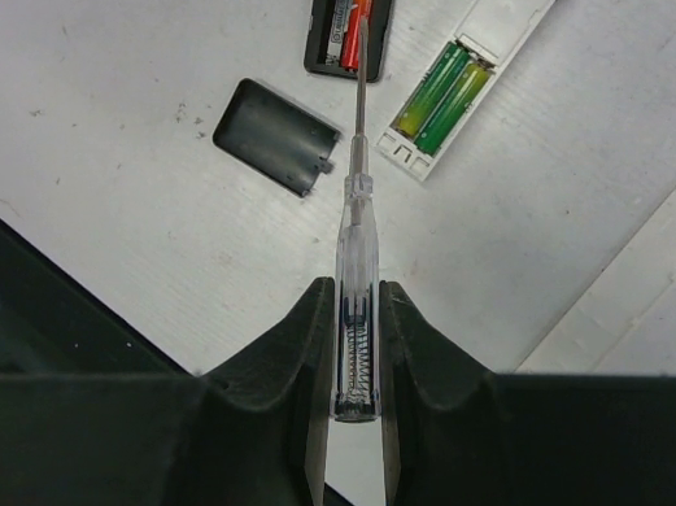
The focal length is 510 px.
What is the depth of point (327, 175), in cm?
25.8
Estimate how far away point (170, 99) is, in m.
0.267
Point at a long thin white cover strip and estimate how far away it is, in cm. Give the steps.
Position in the image: (654, 267)
Edge pixels: (622, 249), (665, 288)
Span in the image = √((665 - 622)² + (288 - 249)²) = 58 px
Actual span ≈ 2.7 cm
Depth = focal length · actual span / span in the image = 510 · 2.7 / 58 = 23.7 cm
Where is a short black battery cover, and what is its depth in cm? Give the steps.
Position in the image: (278, 153)
Edge pixels: (227, 106), (332, 169)
Span in the image = √((332 - 227)² + (169 - 106)²) = 122 px
Actual span ≈ 6.1 cm
Depth = focal length · actual span / span in the image = 510 · 6.1 / 122 = 25.5 cm
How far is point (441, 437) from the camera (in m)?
0.047
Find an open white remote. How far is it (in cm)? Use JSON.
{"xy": [498, 33], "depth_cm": 21.4}
